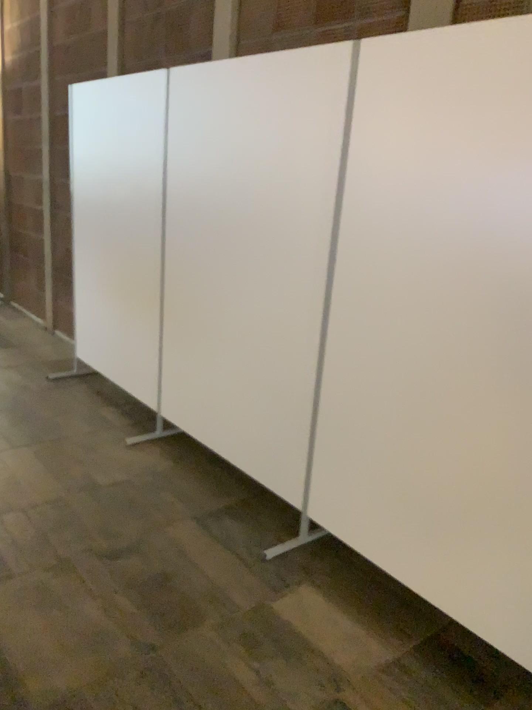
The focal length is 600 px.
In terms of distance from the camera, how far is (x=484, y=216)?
171 cm

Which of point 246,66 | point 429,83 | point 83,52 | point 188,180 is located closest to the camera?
point 429,83

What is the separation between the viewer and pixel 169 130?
2934mm

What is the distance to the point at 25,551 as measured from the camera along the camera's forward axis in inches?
92.0

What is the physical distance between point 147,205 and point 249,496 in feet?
5.32

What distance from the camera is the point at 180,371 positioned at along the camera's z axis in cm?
316

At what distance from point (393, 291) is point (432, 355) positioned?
254 mm

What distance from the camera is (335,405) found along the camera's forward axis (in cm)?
229

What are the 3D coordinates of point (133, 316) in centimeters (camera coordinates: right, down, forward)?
(-79, -22, 351)

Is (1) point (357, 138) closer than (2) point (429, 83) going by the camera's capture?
No

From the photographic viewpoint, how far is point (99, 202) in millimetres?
3691

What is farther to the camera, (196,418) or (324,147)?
(196,418)

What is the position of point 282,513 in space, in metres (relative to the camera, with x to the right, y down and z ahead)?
(0.07, 0.73, 2.73)

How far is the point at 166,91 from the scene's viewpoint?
290 centimetres

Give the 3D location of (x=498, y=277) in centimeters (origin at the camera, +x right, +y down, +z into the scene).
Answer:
(66, -21, 169)

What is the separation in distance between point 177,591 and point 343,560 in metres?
0.68

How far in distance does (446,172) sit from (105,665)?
5.97ft

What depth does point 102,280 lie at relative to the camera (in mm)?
3807

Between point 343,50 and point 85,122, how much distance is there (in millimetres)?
2161

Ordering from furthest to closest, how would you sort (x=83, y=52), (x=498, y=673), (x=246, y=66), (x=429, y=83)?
(x=83, y=52)
(x=246, y=66)
(x=498, y=673)
(x=429, y=83)

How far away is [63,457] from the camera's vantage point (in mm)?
3102

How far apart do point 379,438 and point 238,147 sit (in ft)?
4.45
